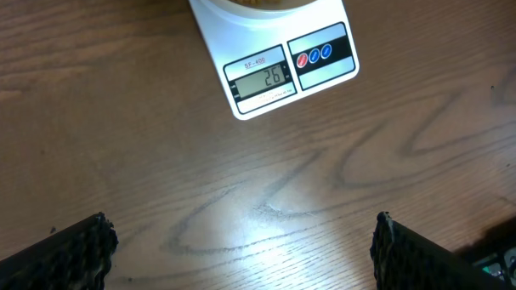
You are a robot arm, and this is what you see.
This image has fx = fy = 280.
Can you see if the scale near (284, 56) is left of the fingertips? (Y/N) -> N.
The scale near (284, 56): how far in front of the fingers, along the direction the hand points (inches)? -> 9.0
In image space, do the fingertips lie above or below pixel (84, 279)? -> Above.
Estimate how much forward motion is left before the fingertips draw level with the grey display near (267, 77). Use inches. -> 8.6
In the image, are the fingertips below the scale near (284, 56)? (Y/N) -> Y.
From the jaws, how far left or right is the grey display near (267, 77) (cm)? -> 2.2 to the right
